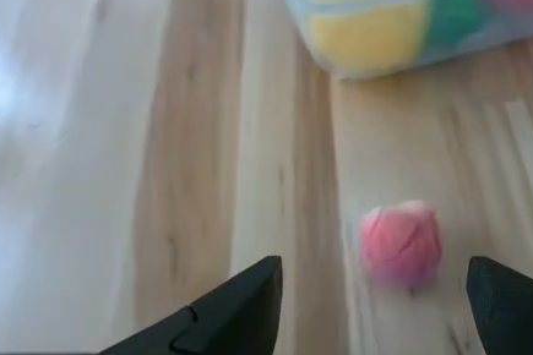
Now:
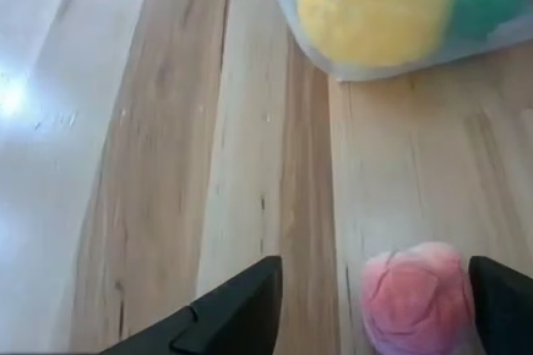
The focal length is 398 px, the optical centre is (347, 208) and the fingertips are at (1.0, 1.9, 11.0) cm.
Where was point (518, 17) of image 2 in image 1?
[482, 30]
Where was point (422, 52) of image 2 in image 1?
[405, 57]
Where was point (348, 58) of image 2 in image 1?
[347, 61]
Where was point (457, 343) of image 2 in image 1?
[430, 266]
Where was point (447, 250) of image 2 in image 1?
[423, 205]
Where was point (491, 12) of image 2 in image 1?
[461, 26]
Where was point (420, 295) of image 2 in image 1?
[403, 234]
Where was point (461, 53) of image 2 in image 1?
[436, 57]
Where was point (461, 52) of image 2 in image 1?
[436, 56]
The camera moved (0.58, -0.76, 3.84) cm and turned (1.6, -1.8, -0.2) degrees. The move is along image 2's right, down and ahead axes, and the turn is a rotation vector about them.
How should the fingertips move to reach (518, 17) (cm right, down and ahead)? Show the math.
Same point in image 1: (482, 30)
Lens distortion: small
Without the rotation = (482, 30) rotated by (-1.6, 1.8, 0.2) degrees = (495, 42)
Disparity in y = 42 − 17 = 25 px
Pixels from centre = 42 − 208 = -166 px
Depth = (focal length × move down − pixels from centre × move ahead) ÷ disparity = (398 × (-0.76) − (-166) × 3.84) ÷ 25 = (-302.48 − (-637.44)) ÷ 25 = 334.96 ÷ 25 = 13.4 cm
Right of the camera = (x − centre x) × depth ÷ focal length = (518 − 347) × 13.4 ÷ 398 = 5.8 cm
Down from the camera = (y − centre y) × depth ÷ focal length = (17 − 208) × 13.4 ÷ 398 = -6.4 cm
Offset = (right, down, depth) − fingertips = (5.8, -6.4, 13.4) − (1.0, 1.9, 11.0) = (4.8, -8.3, 2.4) cm
Between the fingers? no
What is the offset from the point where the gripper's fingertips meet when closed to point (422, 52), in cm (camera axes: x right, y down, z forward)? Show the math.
Same point in image 1: (405, 57)
Lens distortion: small
Without the rotation = (405, 57) rotated by (-1.6, 1.8, 0.2) degrees = (418, 69)
Disparity in y = 69 − 52 = 17 px
Pixels from centre = 69 − 208 = -139 px
Depth = (focal length × move down − pixels from centre × move ahead) ÷ disparity = (398 × (-0.76) − (-139) × 3.84) ÷ 17 = (-302.48 − (-533.76)) ÷ 17 = 231.28 ÷ 17 = 13.6 cm
Right of the camera = (x − centre x) × depth ÷ focal length = (422 − 347) × 13.6 ÷ 398 = 2.6 cm
Down from the camera = (y − centre y) × depth ÷ focal length = (52 − 208) × 13.6 ÷ 398 = -5.3 cm
Offset = (right, down, depth) − fingertips = (2.6, -5.3, 13.6) − (1.0, 1.9, 11.0) = (1.6, -7.2, 2.6) cm
Between the fingers? no
